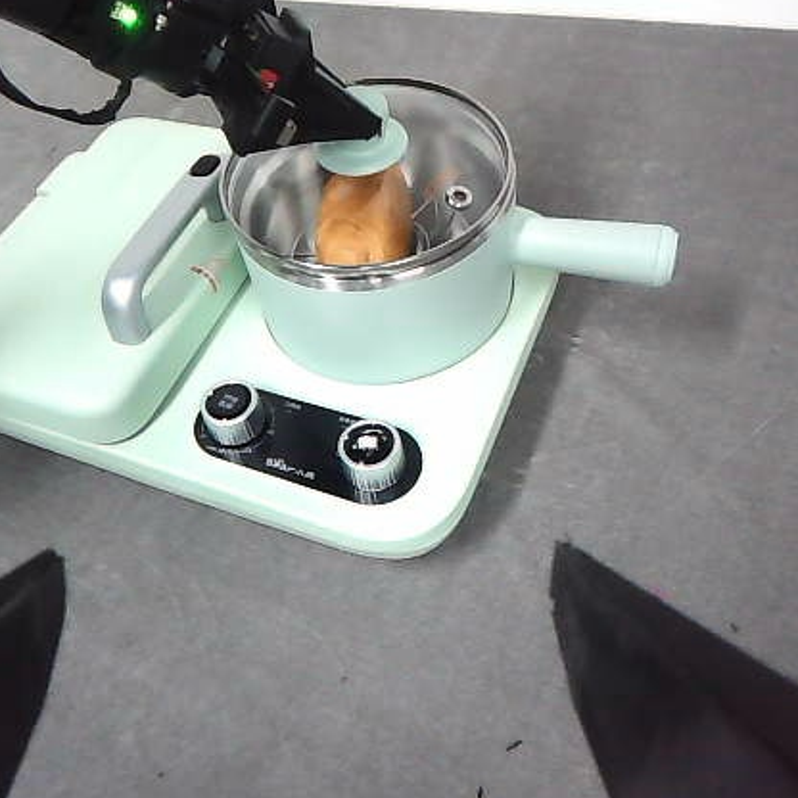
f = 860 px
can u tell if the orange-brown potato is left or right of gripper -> Right
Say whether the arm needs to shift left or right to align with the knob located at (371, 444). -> Right
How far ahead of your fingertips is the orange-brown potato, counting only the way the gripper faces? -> 35.8 cm
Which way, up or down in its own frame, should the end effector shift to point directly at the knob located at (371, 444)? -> Down
